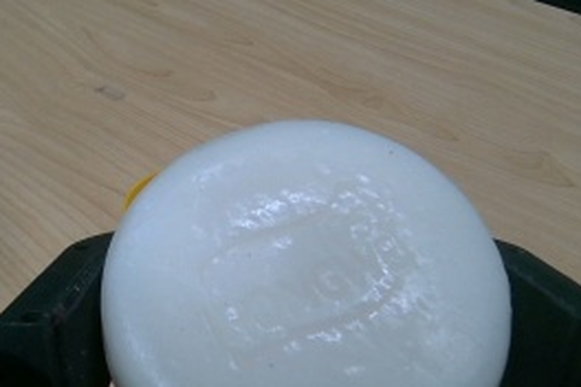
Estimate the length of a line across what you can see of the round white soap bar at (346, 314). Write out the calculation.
Real span ≈ 6.3 cm
Edge pixels: (102, 314), (509, 314)
Span in the image = 509 - 102 = 407 px
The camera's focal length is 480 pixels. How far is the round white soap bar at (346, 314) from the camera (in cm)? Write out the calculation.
Depth = focal length · real span / span in the image = 480 · 6.3 / 407 = 7.4 cm
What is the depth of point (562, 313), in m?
0.071
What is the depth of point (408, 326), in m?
0.069
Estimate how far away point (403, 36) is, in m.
0.349
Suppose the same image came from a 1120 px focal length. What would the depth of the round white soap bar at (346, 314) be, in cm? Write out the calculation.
Depth = focal length · real span / span in the image = 1120 · 6.3 / 407 = 17.3 cm
